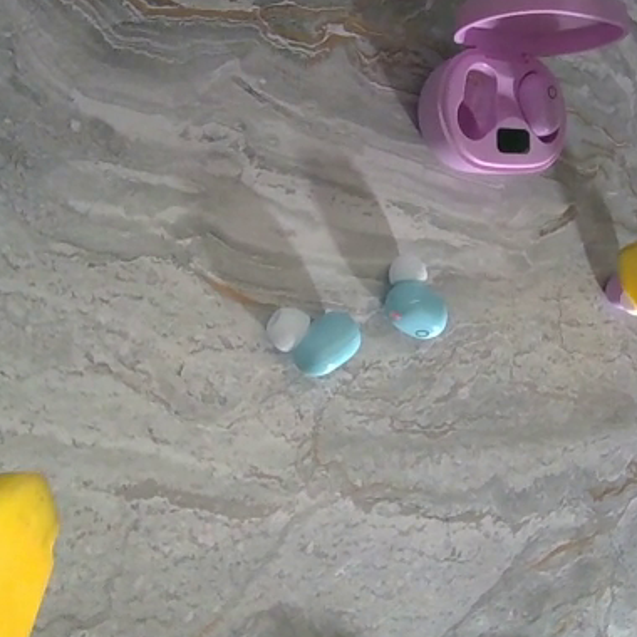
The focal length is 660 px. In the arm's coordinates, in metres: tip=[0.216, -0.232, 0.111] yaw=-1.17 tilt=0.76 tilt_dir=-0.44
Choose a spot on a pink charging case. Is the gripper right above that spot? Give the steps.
Pink charging case: at (490, 106)
Spot straight below the gripper: (165, 400)
Error right in the image ≈ 0.099 m
Error up in the image ≈ 0.088 m
Image right, in the arm's axes = (cos(yaw), sin(yaw)) = (cos(-1.17), sin(-1.17)) = (0.390, -0.921)
Image up, in the arm's axes = (-sin(yaw), cos(yaw)) = (0.921, 0.390)
Move = error right × image right + error up × image up = 0.099 × (0.390, -0.921) + 0.088 × (0.921, 0.390) = (0.120, -0.057) m
Target = tip + move = (0.216, -0.232) + (0.120, -0.057) = (0.336, -0.289) m
Distance to move = √(0.120² + (-0.057)²) = 0.133 m
Lined up (within 0.02 m)? 0.133 ≥ 0.02, so no
